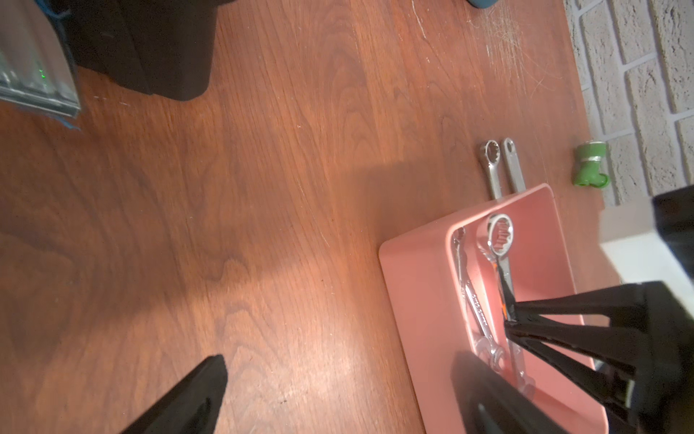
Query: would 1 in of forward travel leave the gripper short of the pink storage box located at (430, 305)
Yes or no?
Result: Yes
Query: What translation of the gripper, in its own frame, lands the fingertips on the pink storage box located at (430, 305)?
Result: Right by 2.5 in, down by 1.7 in and forward by 2.7 in
